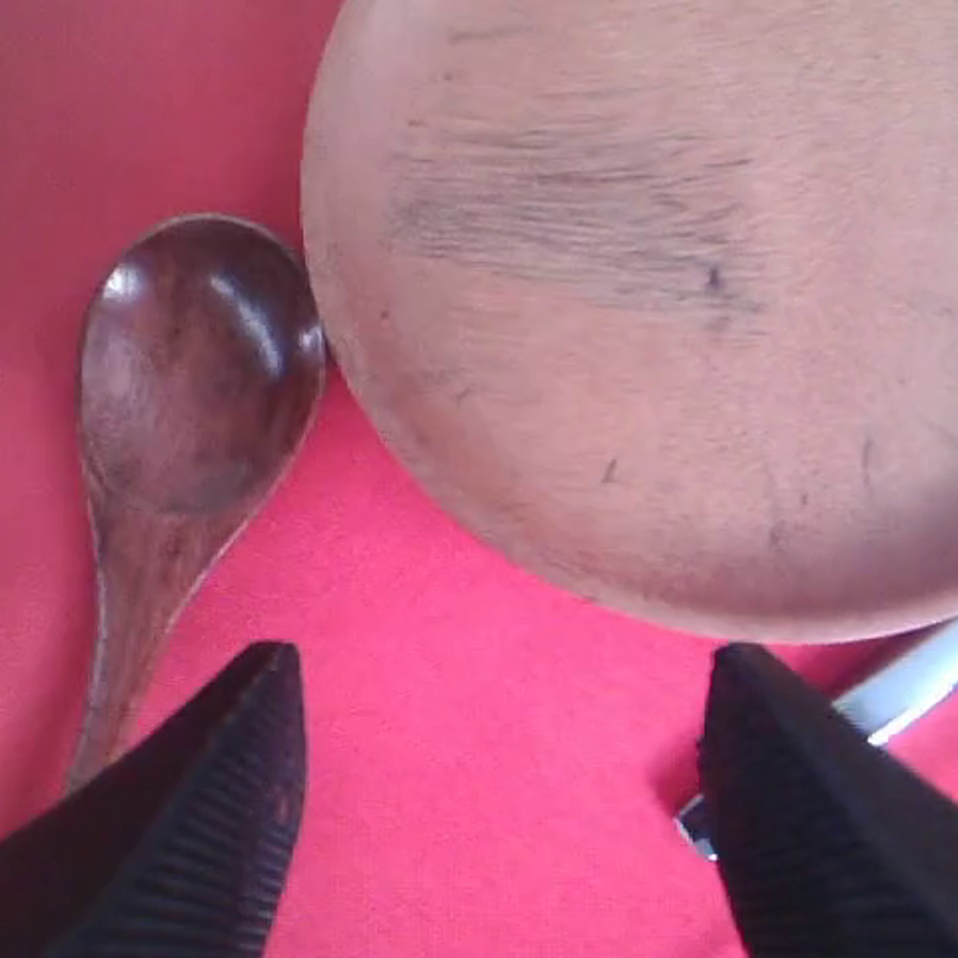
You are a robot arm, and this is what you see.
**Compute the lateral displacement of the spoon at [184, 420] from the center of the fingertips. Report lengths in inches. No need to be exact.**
2 inches left.

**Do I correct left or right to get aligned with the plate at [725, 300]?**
Right.

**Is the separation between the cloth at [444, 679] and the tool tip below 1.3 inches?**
Nope.

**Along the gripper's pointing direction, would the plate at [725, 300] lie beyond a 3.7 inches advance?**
Nope.

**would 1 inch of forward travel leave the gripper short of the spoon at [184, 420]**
Yep.

